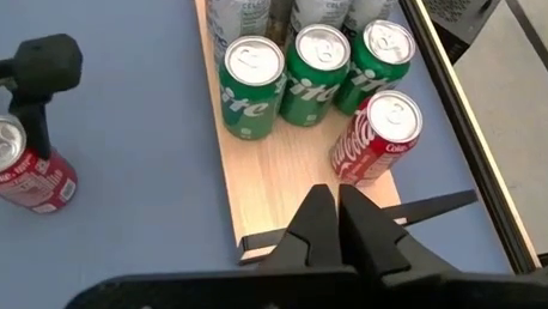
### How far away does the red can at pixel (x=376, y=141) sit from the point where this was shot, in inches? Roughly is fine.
14 in

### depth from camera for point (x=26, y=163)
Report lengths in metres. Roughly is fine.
0.35 m

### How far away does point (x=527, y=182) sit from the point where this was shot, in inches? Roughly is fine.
57 in

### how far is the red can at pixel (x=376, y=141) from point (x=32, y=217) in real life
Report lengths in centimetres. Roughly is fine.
38 cm

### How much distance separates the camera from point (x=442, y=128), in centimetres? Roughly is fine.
54 cm

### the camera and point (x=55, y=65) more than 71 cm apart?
No

